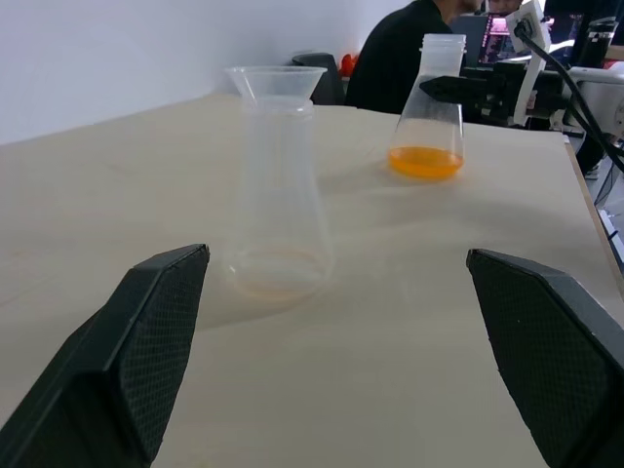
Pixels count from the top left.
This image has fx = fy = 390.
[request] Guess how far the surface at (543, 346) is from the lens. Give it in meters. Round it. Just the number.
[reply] 0.07
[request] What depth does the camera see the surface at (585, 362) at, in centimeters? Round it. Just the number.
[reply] 6
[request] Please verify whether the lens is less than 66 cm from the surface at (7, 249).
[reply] Yes
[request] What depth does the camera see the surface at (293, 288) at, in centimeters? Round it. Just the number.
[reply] 26
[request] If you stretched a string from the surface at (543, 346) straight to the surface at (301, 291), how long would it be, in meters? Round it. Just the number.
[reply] 0.19
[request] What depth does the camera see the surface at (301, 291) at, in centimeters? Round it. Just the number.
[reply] 26
